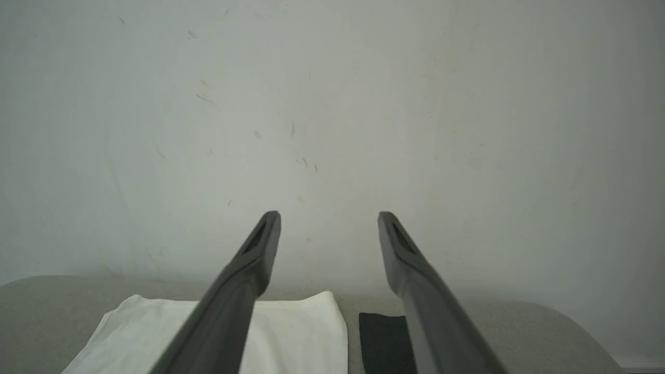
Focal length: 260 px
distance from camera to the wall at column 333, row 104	15.6 inches
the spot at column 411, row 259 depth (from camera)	3.3 inches
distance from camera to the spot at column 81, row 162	20.1 inches
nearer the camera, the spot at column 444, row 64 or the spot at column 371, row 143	the spot at column 444, row 64
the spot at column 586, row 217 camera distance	16.2 inches
